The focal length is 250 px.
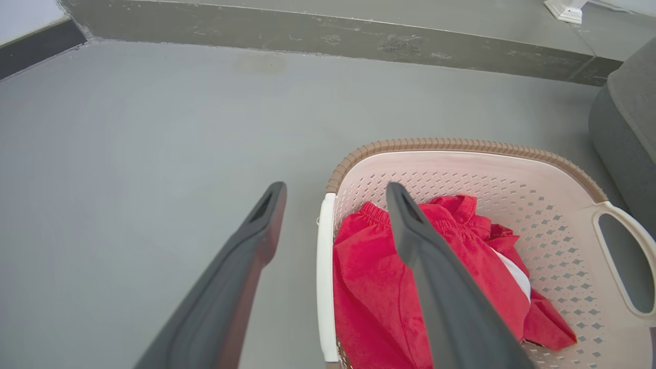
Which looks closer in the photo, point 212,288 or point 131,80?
point 212,288

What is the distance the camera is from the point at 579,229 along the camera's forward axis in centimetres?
24.8

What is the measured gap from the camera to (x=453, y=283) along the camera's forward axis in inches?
2.42

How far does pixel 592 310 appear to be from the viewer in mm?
225

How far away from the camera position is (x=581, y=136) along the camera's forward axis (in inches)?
18.28

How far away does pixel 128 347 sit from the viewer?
25.0 centimetres

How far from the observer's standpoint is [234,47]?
456 millimetres

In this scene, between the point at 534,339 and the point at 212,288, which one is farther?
the point at 534,339

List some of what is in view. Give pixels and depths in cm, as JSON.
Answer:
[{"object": "white handle", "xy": [324, 266], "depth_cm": 16.6}, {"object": "low concrete step", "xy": [328, 36], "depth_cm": 44.5}]

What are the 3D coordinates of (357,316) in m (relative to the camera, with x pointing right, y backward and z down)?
(0.029, -0.235, 0.133)

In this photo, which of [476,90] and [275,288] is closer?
[275,288]

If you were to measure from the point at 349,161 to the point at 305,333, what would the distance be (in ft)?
0.662

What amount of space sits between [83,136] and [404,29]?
534mm

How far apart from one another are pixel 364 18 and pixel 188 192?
397 millimetres

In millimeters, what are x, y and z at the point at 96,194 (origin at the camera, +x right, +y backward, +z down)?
(-297, -315, 24)

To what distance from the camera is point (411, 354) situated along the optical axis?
0.207 meters

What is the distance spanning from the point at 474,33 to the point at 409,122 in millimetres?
216

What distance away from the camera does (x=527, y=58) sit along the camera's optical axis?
488mm
